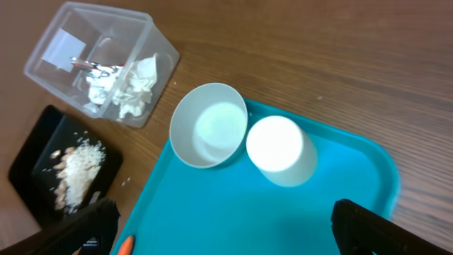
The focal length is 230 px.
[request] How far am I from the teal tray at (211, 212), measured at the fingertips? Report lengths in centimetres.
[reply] 24.1 cm
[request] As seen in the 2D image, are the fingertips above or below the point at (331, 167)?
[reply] Below
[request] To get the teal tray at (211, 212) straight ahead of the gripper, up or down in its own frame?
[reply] Down
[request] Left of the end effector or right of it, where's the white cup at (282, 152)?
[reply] Right
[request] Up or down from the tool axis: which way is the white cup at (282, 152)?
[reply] Down
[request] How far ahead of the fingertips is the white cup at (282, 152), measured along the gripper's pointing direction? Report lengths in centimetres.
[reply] 11.8 cm
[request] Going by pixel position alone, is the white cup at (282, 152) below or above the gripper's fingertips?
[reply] Above
